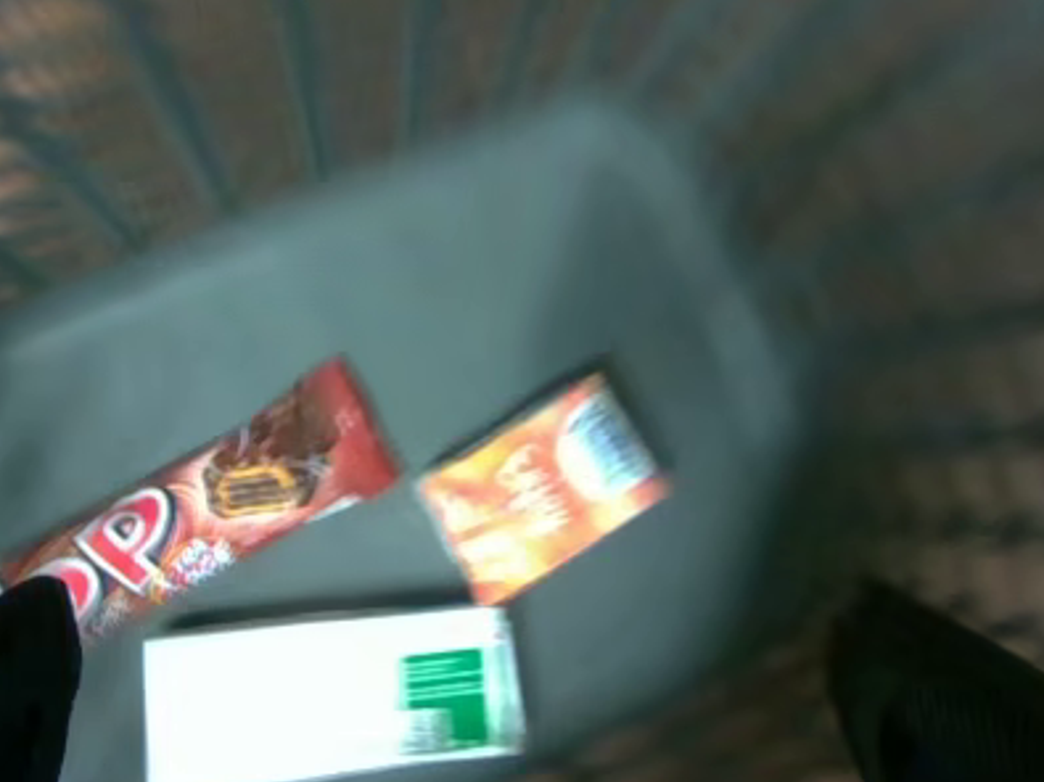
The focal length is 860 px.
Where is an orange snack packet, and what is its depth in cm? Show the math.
Pixel: (556, 479)
Endpoints: (452, 545), (633, 432)
Apparent span = sqrt((633 - 452)^2 + (545 - 432)^2) = 213 px
Physical span: about 7.7 cm
Distance from the camera = focal length * physical span / apparent span = 860 * 7.7 / 213 = 31.1 cm
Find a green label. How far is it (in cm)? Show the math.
Pixel: (445, 693)
Endpoints: (403, 701), (484, 701)
Apparent span = 484 - 403 = 81 px
Physical span: about 2.9 cm
Distance from the camera = focal length * physical span / apparent span = 860 * 2.9 / 81 = 30.8 cm
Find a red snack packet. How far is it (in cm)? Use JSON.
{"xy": [302, 461], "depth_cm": 31.3}
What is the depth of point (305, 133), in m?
0.28
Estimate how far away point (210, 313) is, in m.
0.33
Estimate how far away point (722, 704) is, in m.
0.30
